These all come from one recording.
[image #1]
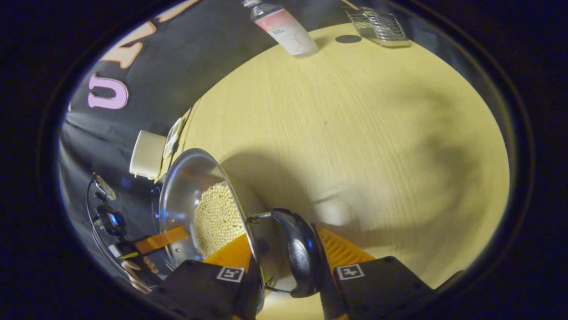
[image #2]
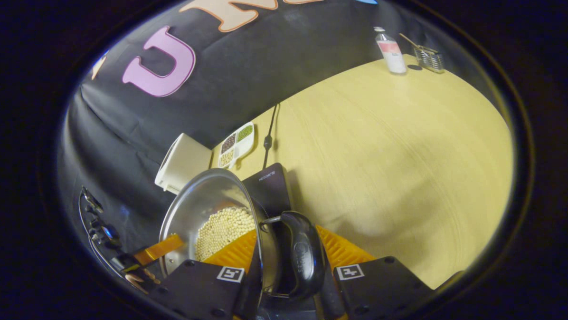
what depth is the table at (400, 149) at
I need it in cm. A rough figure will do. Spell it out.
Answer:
nineteen centimetres
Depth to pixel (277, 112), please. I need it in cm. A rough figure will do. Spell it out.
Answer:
forty-eight centimetres
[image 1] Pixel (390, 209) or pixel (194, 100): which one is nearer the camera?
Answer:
pixel (390, 209)
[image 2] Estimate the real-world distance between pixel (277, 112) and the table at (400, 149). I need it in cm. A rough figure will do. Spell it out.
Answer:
thirty-nine centimetres
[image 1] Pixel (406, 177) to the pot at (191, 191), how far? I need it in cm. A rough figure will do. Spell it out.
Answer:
thirty-two centimetres
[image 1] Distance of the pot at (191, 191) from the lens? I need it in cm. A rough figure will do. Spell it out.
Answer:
twenty-four centimetres
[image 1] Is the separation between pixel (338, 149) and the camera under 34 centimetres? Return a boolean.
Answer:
true
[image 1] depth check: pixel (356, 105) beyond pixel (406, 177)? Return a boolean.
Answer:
true
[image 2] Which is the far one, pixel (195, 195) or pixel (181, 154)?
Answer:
pixel (181, 154)
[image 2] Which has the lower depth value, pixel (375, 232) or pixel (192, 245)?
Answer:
pixel (375, 232)
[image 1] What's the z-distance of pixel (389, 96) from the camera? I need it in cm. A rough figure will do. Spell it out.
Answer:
thirteen centimetres
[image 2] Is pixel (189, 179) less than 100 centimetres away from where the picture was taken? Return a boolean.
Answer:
true
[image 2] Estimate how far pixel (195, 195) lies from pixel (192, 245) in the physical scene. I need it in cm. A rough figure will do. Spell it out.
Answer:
twelve centimetres
